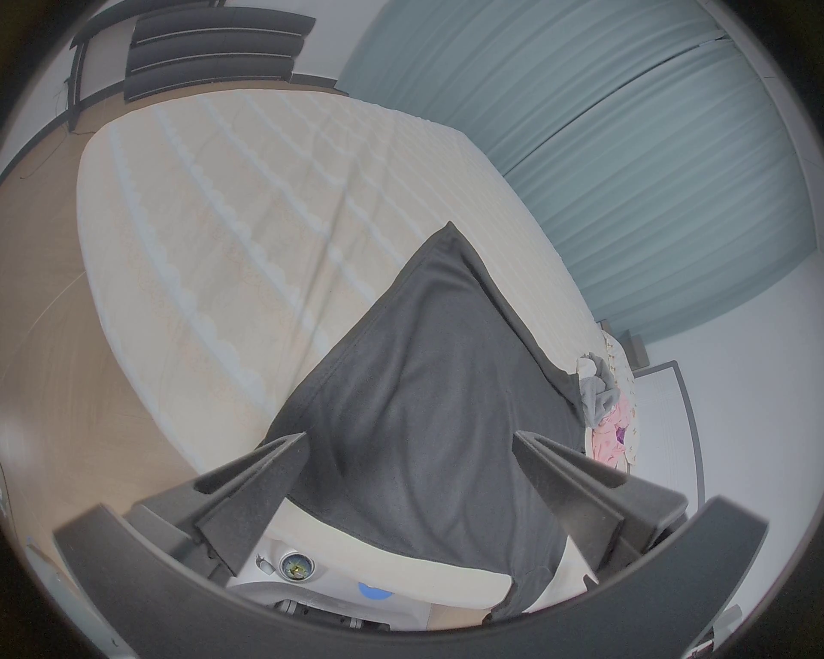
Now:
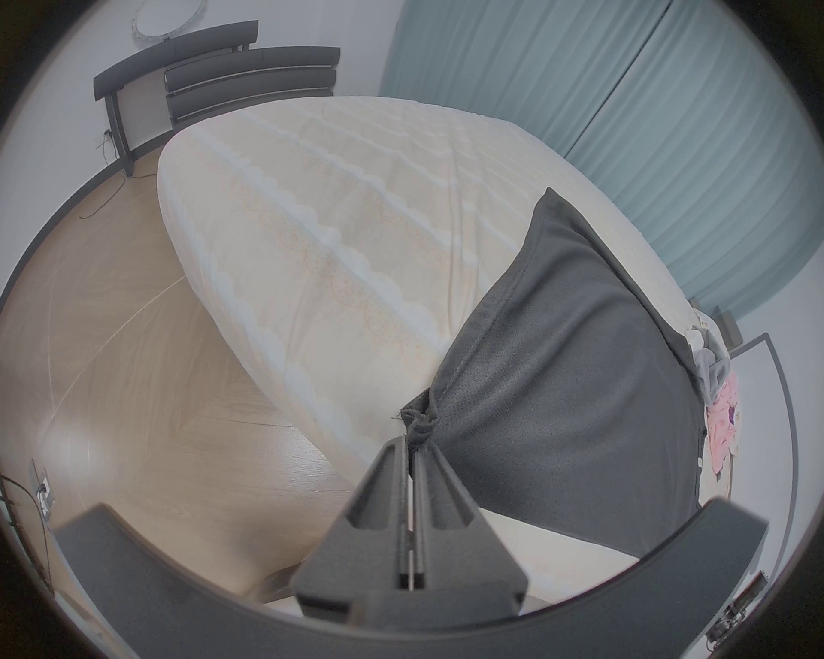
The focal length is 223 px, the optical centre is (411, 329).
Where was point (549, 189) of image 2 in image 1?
[449, 223]
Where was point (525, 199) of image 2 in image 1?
[413, 236]
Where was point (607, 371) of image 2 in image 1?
[440, 419]
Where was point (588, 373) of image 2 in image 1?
[415, 422]
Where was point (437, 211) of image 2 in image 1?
[296, 264]
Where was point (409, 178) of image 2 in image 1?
[282, 222]
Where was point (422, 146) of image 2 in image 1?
[320, 171]
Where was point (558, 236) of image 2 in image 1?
[430, 282]
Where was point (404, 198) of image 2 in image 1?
[267, 251]
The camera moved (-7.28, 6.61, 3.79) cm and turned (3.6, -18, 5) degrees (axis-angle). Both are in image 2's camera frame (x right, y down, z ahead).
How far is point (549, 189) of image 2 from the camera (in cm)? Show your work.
Same point in image 1: (449, 223)
Lens distortion: too large to triangulate
Depth by eye ≈ 31.2 cm
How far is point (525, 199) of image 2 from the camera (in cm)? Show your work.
Same point in image 1: (413, 236)
Lens distortion: too large to triangulate
Depth by eye ≈ 27.4 cm
